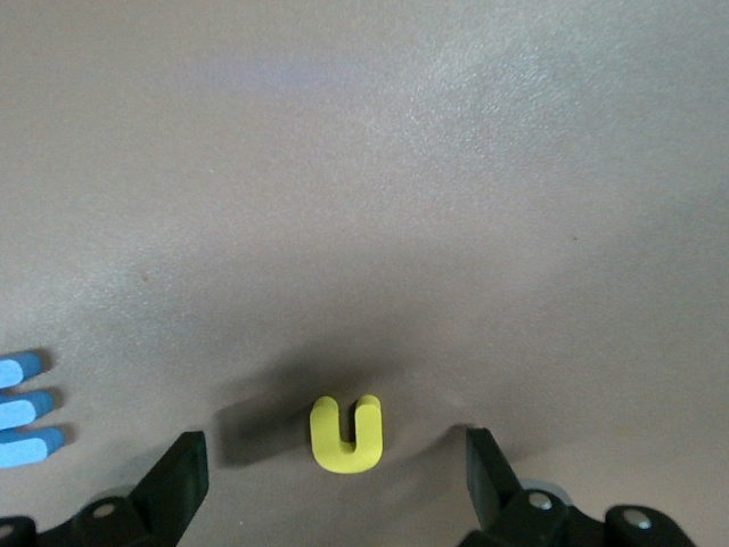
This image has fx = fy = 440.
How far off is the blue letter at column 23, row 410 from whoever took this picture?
approximately 145 mm
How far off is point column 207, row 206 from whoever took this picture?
approximately 142 mm
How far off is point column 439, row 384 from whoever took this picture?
approximately 149 mm
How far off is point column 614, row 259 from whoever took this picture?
approximately 142 mm
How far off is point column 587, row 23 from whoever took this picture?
approximately 132 mm
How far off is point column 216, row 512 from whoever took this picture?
approximately 157 mm
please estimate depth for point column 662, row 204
approximately 140 mm
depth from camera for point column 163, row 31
approximately 135 mm
